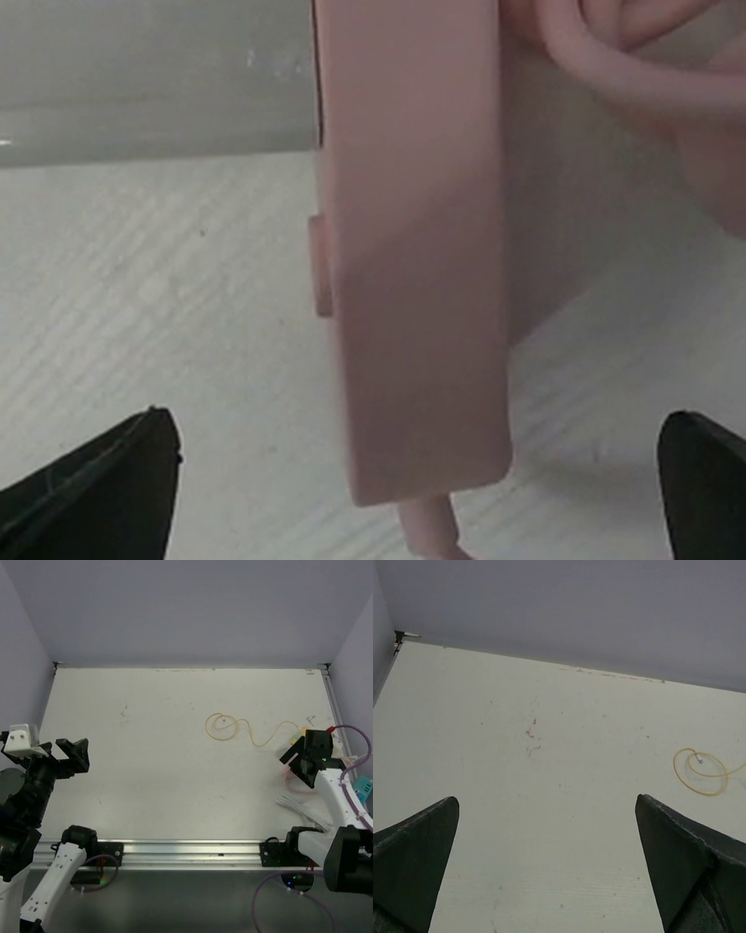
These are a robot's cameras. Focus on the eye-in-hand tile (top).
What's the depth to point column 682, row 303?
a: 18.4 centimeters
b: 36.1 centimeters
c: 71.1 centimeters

a

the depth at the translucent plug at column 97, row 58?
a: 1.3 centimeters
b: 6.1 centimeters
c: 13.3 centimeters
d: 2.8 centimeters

c

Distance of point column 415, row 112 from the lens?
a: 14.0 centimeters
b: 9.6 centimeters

a

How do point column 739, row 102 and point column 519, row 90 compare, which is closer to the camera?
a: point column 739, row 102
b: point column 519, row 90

a

